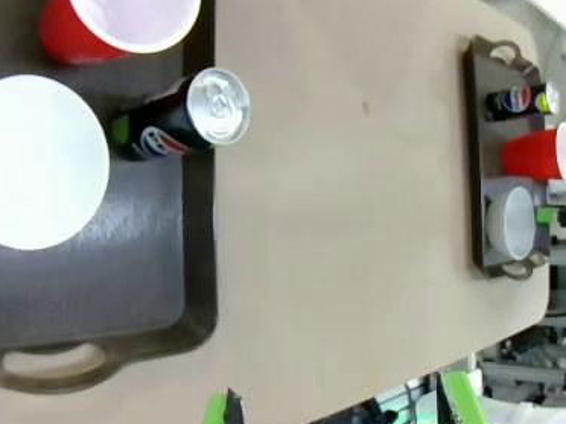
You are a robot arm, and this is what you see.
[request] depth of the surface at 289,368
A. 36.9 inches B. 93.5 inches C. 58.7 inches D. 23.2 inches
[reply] D.
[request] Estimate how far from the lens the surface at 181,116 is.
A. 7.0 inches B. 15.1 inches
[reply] B.
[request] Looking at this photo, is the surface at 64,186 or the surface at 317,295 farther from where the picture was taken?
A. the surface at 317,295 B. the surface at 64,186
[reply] A.
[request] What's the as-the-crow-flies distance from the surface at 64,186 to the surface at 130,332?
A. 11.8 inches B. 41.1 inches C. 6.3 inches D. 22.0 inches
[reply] C.
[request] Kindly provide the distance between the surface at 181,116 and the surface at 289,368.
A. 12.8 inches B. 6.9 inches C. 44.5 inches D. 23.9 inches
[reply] A.
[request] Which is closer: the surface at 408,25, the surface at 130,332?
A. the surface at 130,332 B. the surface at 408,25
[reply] A.
